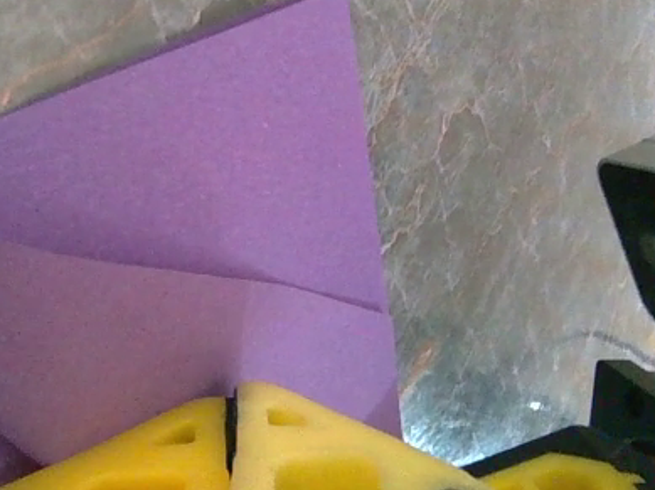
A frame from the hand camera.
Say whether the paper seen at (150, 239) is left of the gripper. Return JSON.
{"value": true}

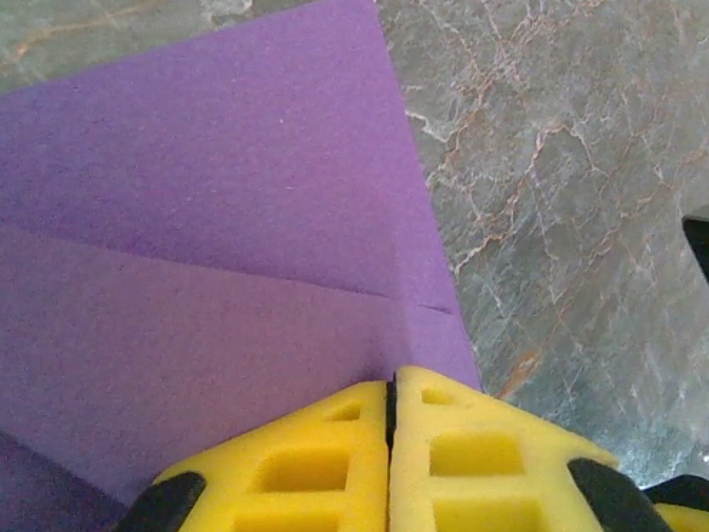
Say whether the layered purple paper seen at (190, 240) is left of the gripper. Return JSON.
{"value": true}

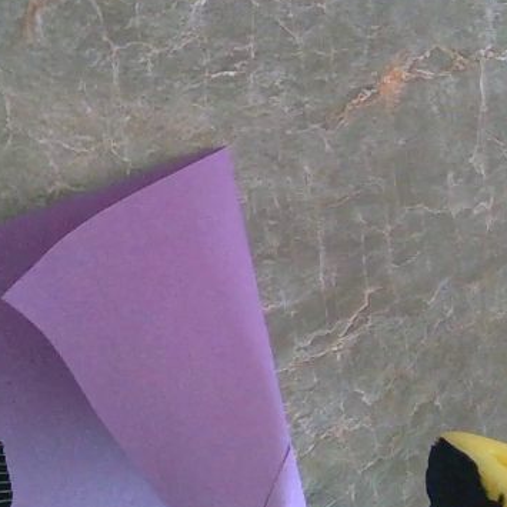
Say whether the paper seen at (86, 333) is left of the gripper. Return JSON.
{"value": true}

